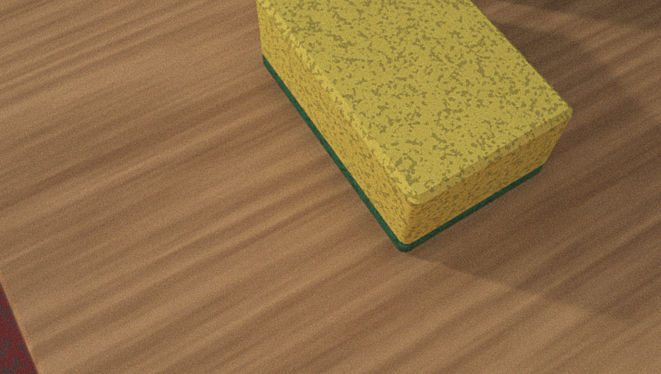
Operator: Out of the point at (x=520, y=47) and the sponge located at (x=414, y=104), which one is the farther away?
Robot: The point at (x=520, y=47).
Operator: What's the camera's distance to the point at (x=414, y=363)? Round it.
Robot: 22 centimeters.
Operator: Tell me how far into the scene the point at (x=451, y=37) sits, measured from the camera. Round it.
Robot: 23 centimeters.
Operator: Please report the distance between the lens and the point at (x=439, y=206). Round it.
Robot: 21 centimeters.
